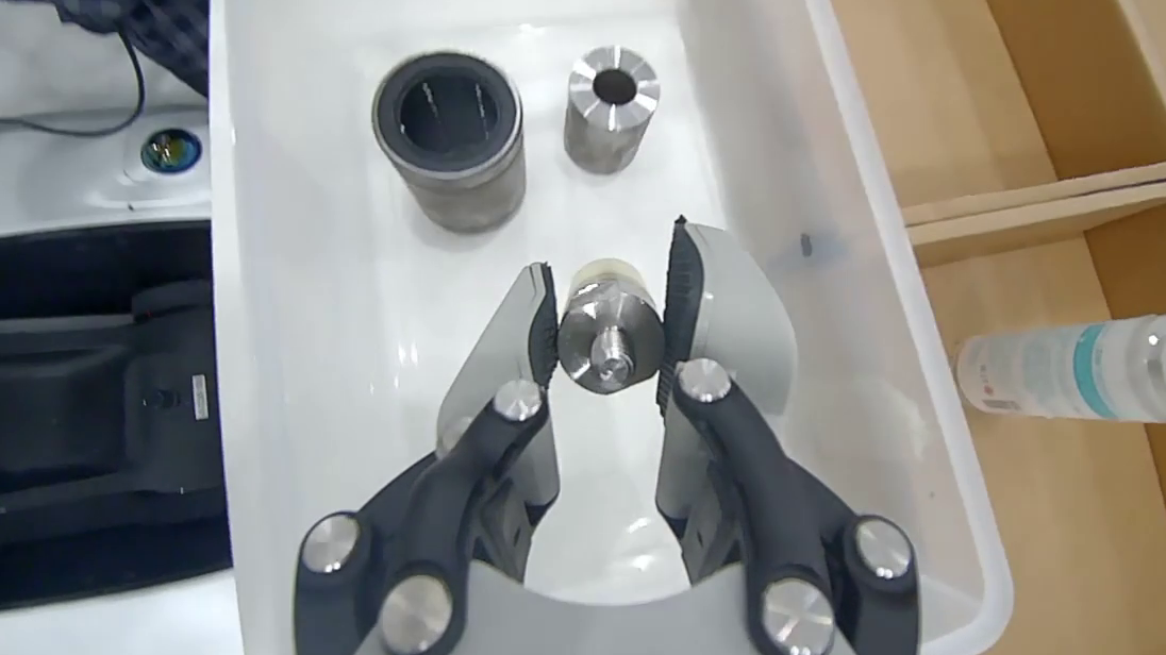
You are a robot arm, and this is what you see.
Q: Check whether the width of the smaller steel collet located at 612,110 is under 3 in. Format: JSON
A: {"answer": true}
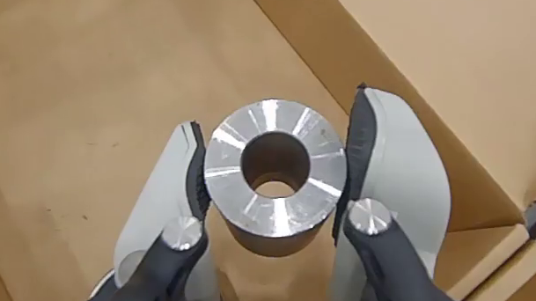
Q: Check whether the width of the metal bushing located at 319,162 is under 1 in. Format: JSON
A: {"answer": false}
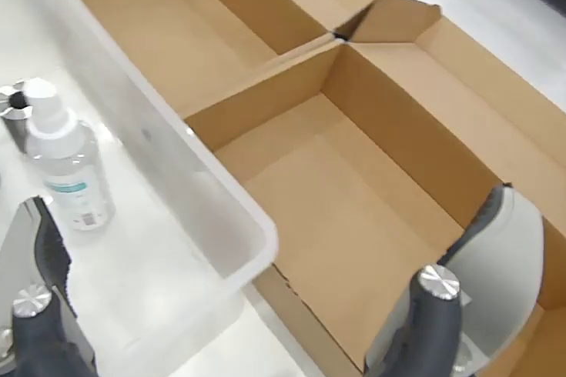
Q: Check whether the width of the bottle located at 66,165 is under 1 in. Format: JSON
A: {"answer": false}
